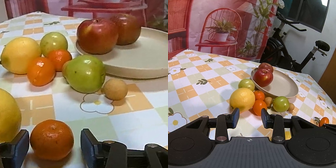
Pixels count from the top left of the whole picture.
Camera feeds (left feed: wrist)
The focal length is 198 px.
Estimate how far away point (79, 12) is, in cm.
93.1
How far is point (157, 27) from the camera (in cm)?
96.3
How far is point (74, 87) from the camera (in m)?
0.234
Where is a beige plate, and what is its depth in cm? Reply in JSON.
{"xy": [156, 58], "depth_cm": 28.9}
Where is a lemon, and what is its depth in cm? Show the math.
Position in the image: (20, 55)
Edges: (7, 70), (32, 38)
Size in the image = sqrt((32 - 7)**2 + (70 - 38)**2) = 41 px
Real size ~ 5.9 cm
Distance from the camera = focal length * real size / size in the image = 198 * 5.9 / 41 = 28.5 cm
